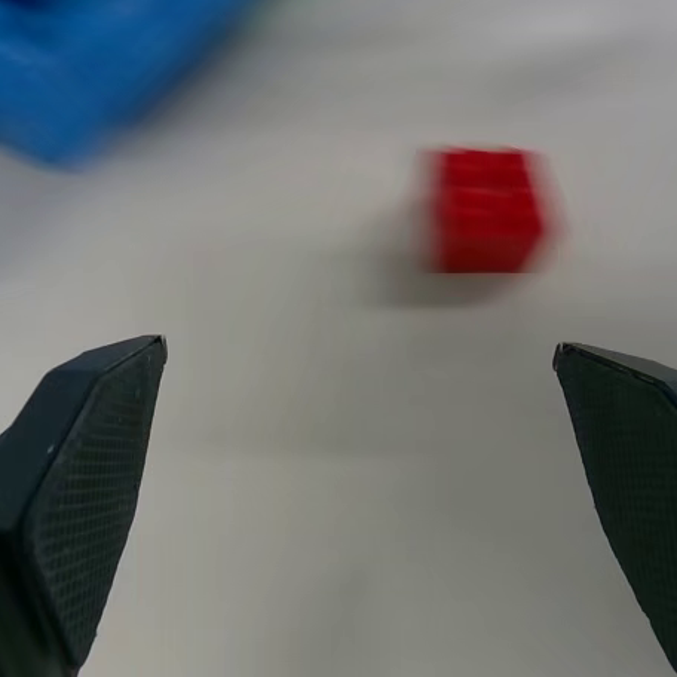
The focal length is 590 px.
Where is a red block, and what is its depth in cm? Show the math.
Position in the image: (486, 208)
Endpoints: (429, 210), (548, 210)
Apparent size = 548 - 429 = 119 px
Physical size: about 3.2 cm
Distance = focal length * physical size / apparent size = 590 * 3.2 / 119 = 15.9 cm
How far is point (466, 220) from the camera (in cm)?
16.1
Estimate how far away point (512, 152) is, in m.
0.168
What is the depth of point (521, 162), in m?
0.166
